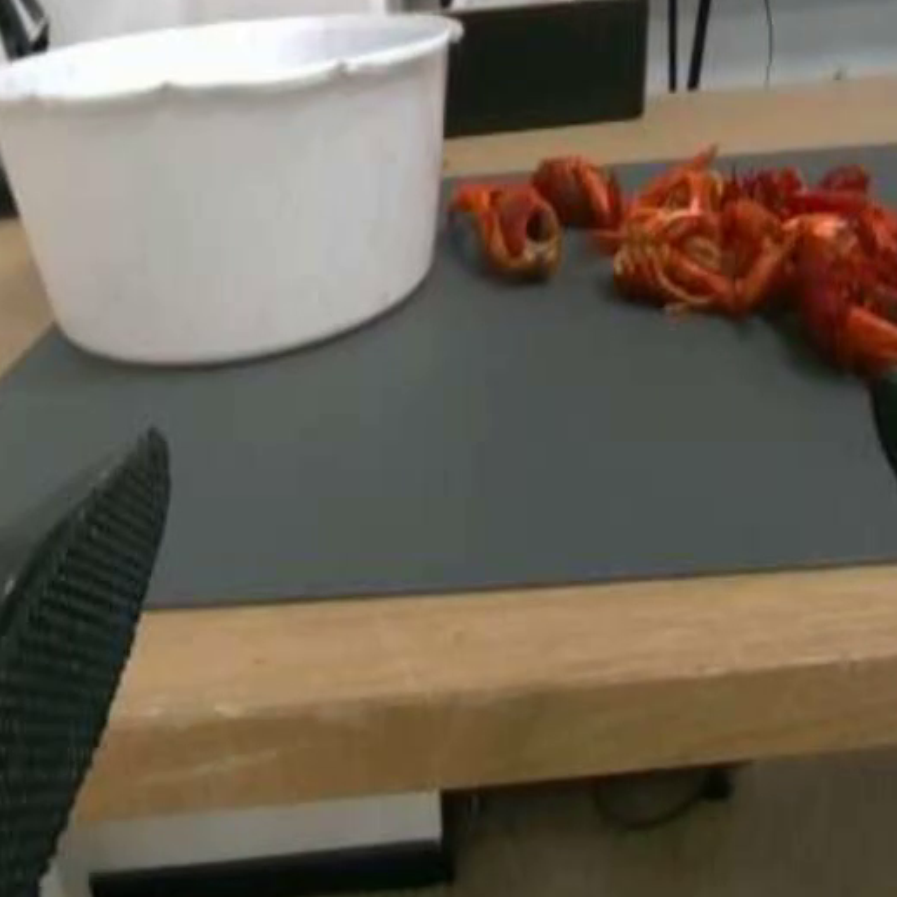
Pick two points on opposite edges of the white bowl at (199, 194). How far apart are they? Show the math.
Real size ≈ 17.9 cm
Edge pixels: (20, 212), (441, 171)
Size in pixels = √((441 − 20)² + (212 − 171)²) = 423 px
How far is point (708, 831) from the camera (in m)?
1.107
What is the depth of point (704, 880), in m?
1.053
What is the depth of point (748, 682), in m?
0.191
